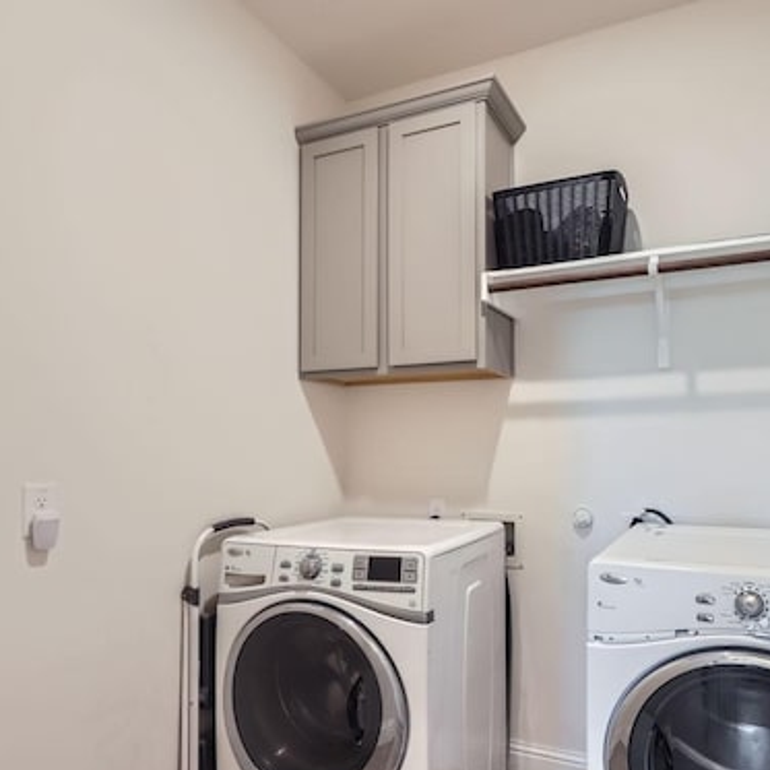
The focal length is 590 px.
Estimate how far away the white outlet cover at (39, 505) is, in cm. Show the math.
Endpoints: (28, 482), (29, 533)
Physical size ≈ 11.6 cm
Size in pixels = √((29 − 28)² + (533 − 482)²) = 51 px
Depth = focal length × physical size ÷ size in pixels = 590 × 11.6 ÷ 51 = 134.2 cm
